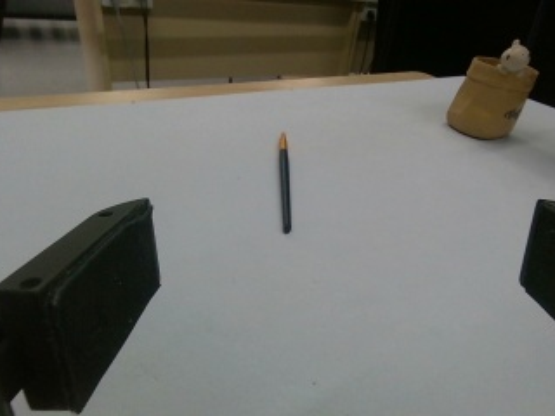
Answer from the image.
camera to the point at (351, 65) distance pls That's 198.2 centimetres.
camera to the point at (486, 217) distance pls That's 28.4 centimetres.
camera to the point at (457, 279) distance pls That's 22.3 centimetres.
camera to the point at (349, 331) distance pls That's 18.5 centimetres.
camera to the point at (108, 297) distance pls That's 7.3 centimetres.
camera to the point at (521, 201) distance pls That's 31.1 centimetres.
